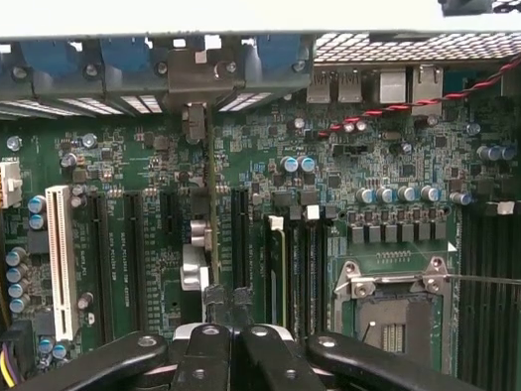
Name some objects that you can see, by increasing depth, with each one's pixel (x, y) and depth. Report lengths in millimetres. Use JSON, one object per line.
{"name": "white PCI slot", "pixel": [60, 230], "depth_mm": 213}
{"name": "blue cylindrical capacitor", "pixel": [37, 204], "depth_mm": 216}
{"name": "blue cylindrical capacitor", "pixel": [37, 221], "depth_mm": 217}
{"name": "black memory slot", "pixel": [98, 215], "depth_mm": 217}
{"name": "blue cylindrical capacitor", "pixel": [15, 256], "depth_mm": 218}
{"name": "black memory slot", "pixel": [133, 218], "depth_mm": 221}
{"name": "black memory slot", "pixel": [239, 197], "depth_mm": 222}
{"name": "blue cylindrical capacitor", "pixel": [289, 165], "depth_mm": 225}
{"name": "blue cylindrical capacitor", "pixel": [307, 164], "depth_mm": 227}
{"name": "black memory slot", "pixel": [308, 230], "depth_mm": 230}
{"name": "black memory slot", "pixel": [268, 267], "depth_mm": 231}
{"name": "black memory slot", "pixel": [320, 252], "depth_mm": 233}
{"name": "black memory slot", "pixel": [292, 285], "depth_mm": 234}
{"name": "black memory slot", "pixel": [466, 346], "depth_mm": 248}

